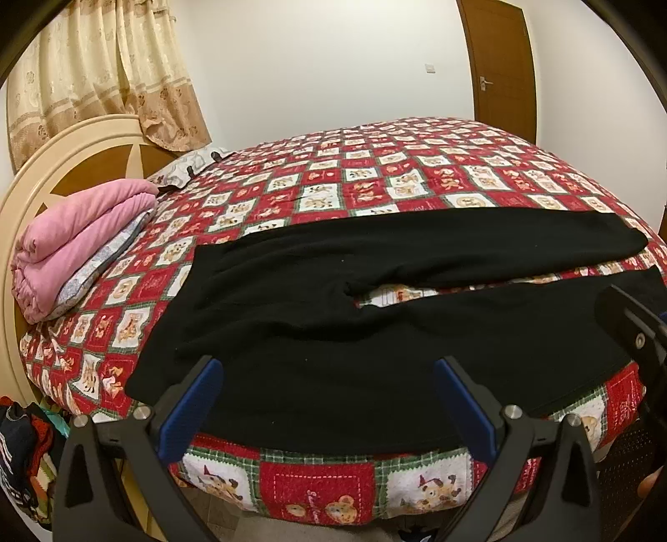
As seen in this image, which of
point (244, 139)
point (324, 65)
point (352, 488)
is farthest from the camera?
point (244, 139)

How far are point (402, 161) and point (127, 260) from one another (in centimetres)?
74.4

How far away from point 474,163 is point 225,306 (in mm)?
641

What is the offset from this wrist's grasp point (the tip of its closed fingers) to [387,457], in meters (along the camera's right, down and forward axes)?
(0.047, 0.097, 0.028)

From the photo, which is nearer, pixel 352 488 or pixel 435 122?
pixel 352 488

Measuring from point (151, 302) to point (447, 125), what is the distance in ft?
4.555

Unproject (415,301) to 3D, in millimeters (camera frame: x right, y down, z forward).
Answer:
(86, 16, 235)

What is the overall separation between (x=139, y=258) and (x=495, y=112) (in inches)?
118.50

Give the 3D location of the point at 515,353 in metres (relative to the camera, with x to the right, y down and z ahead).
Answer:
(0.171, 0.063, 0.178)

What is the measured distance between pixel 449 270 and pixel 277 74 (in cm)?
230.2

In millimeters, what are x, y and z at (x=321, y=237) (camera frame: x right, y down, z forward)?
(-7, -67, 359)

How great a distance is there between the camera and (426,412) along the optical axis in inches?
6.60

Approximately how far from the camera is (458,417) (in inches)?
3.10

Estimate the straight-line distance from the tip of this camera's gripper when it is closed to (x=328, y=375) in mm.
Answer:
85

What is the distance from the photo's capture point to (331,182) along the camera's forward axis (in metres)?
0.557

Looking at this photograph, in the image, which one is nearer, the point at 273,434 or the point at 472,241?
the point at 273,434

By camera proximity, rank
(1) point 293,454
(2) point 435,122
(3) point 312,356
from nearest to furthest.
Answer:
(1) point 293,454, (3) point 312,356, (2) point 435,122

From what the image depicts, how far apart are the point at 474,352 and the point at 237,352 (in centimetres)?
22.1

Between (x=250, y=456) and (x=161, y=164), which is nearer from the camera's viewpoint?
(x=250, y=456)

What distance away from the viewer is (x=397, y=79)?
1672 millimetres

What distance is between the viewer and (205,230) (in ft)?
1.587

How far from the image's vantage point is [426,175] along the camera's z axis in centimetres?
49.9

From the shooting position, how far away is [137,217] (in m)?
0.630

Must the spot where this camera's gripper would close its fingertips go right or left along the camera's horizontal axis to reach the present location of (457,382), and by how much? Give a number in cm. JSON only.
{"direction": "right", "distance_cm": 5.1}

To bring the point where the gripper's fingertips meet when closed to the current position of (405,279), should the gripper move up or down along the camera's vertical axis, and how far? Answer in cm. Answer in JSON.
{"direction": "up", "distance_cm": 4.0}

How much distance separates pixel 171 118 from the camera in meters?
1.171

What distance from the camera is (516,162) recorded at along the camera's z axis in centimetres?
51.5
